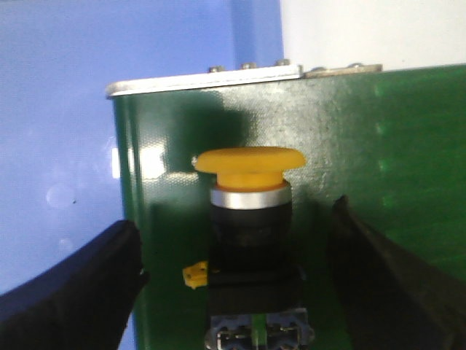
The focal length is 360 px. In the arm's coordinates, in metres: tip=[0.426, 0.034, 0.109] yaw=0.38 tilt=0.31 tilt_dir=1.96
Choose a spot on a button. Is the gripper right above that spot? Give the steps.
Button: at (251, 219)
Spot straight below the gripper: (232, 262)
Offset right in the image ≈ 0.005 m
Offset up in the image ≈ 0.016 m
Image right, in the arm's axes = (cos(yaw), sin(yaw)) = (cos(0.38), sin(0.38)) = (0.929, 0.371)
Image up, in the arm's axes = (-sin(yaw), cos(yaw)) = (-0.371, 0.929)
Move = offset right × image right + offset up × image up = 0.005 × (0.929, 0.371) + 0.016 × (-0.371, 0.929) = (-0.001, 0.017) m
New position = tip + move = (0.426, 0.034) + (-0.001, 0.017) = (0.425, 0.051) m
Length of the move = √((-0.001)² + 0.017²) = 0.017 m
Lined up (within 0.02 m)? 0.017 < 0.02, so yes
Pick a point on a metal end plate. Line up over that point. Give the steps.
Metal end plate: at (204, 79)
Spot straight below the gripper: (232, 262)
Offset right in the image ≈ -0.012 m
Offset up in the image ≈ 0.061 m
Image right, in the arm's axes = (cos(yaw), sin(yaw)) = (cos(0.38), sin(0.38)) = (0.929, 0.371)
Image up, in the arm's axes = (-sin(yaw), cos(yaw)) = (-0.371, 0.929)
Move = offset right × image right + offset up × image up = -0.012 × (0.929, 0.371) + 0.061 × (-0.371, 0.929) = (-0.034, 0.052) m
New position = tip + move = (0.426, 0.034) + (-0.034, 0.052) = (0.392, 0.086) m
Length of the move = √((-0.034)² + 0.052²) = 0.062 m
Lined up before moving (within 0.02 m)? 0.062 ≥ 0.02, so no
